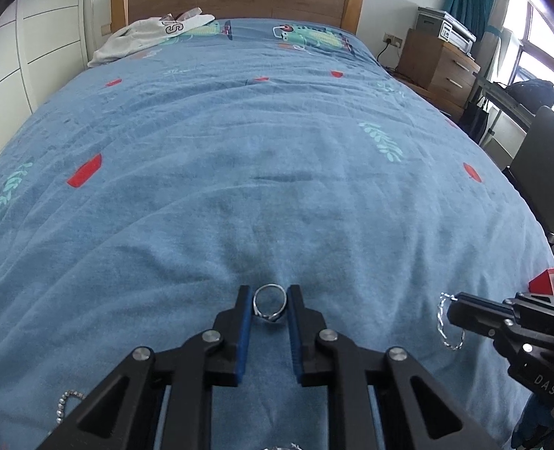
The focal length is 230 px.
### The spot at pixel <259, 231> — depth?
The depth of the spot at pixel <259, 231> is 5.8 in.

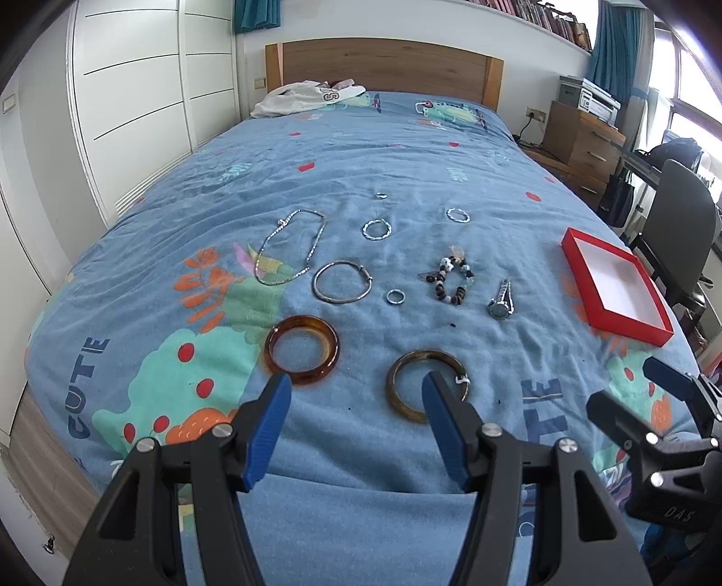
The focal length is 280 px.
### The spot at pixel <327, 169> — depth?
The depth of the spot at pixel <327, 169> is 21.0 in.

